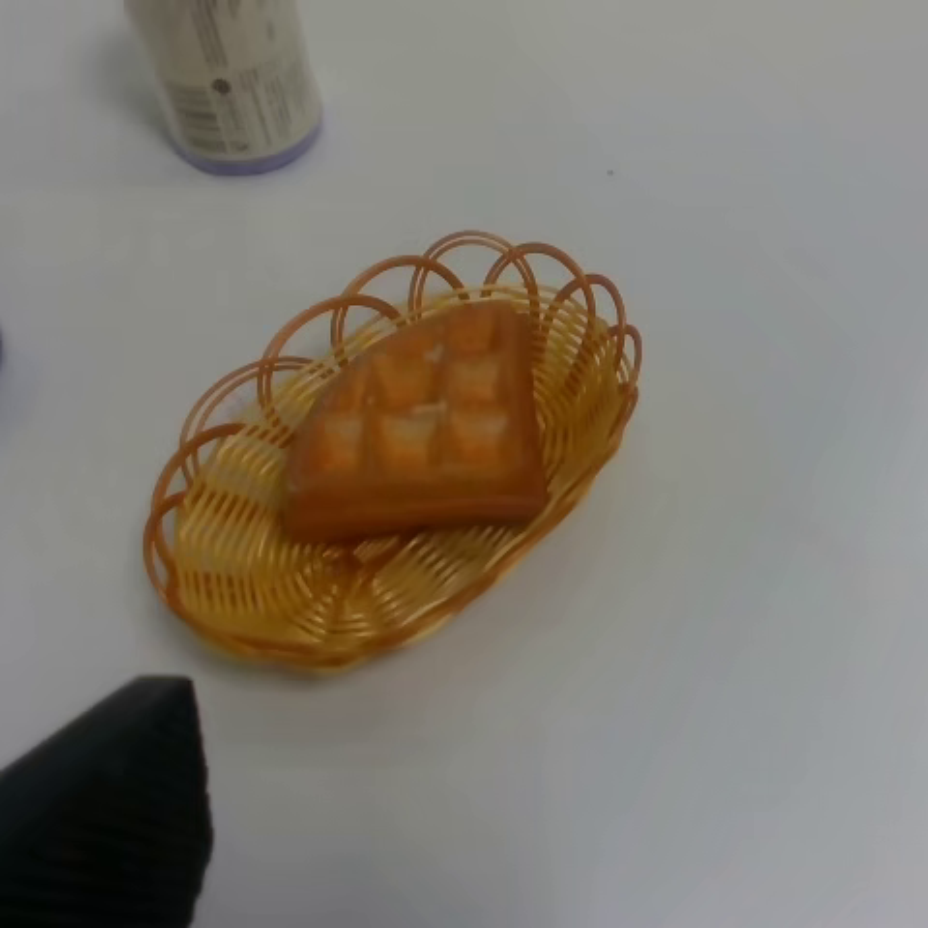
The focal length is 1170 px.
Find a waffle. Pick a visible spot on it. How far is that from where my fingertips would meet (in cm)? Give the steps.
Where the fingertips would meet: pixel (647, 757), depth ≈ 12.0 cm
Waffle: pixel (416, 424), depth ≈ 37.3 cm
Ahead = object depth − fingertip depth = 37.3 − 12.0 = 25.3 cm
Right of the fingertips ≈ -6.8 cm
Down from the fingertips ≈ -4.3 cm
Distance = √(ahead² + right² + down²) = √(25.3² + (-6.8)² + (-4.3)²) = 26.5 cm
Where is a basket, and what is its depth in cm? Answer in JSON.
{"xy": [252, 580], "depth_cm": 37.8}
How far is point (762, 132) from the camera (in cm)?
52.9
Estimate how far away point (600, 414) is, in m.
0.407
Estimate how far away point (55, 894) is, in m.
0.088
